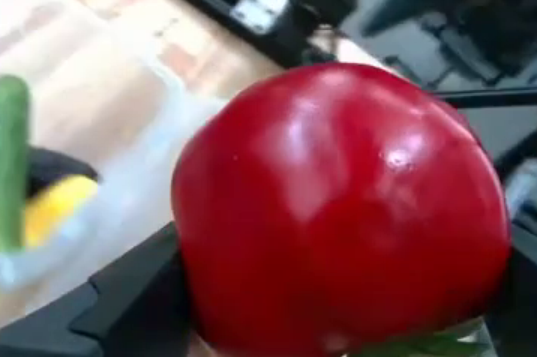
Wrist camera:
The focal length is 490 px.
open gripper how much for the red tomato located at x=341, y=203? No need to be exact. 6 cm
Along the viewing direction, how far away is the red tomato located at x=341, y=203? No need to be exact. 8 cm
